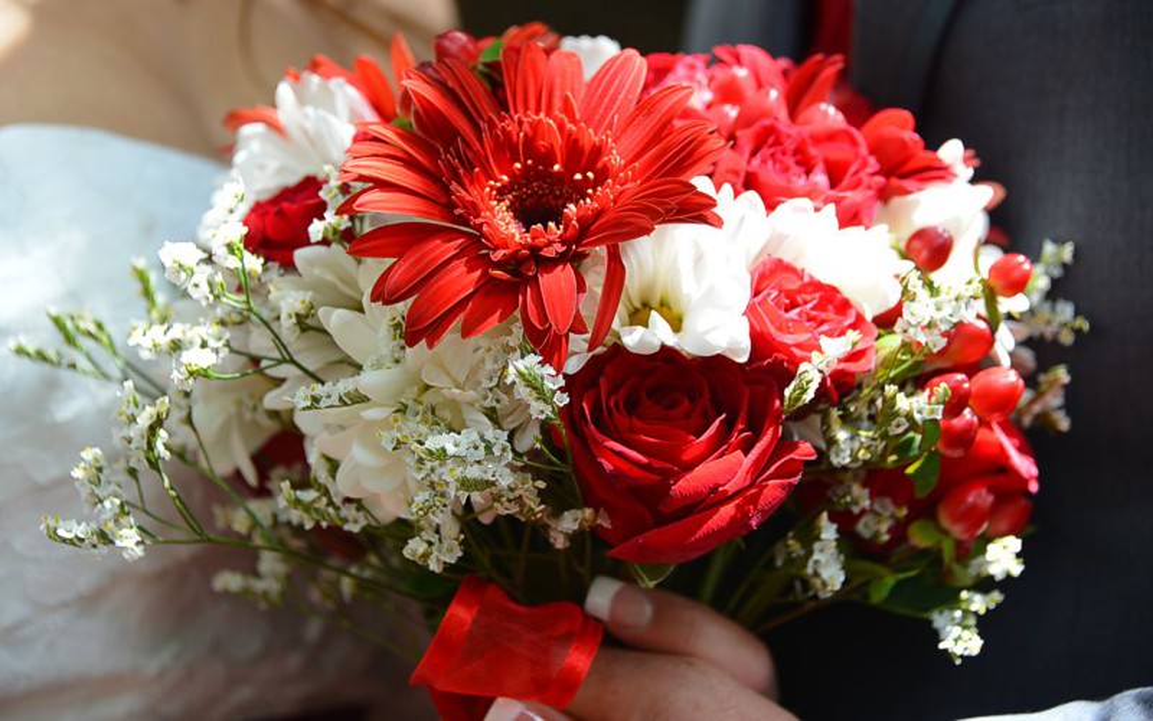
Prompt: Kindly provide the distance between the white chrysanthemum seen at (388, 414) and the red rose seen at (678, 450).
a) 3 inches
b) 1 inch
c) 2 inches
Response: a) 3 inches

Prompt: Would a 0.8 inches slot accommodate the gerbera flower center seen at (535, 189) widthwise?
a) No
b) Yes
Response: a) No

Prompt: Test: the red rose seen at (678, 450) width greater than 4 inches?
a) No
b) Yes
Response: a) No

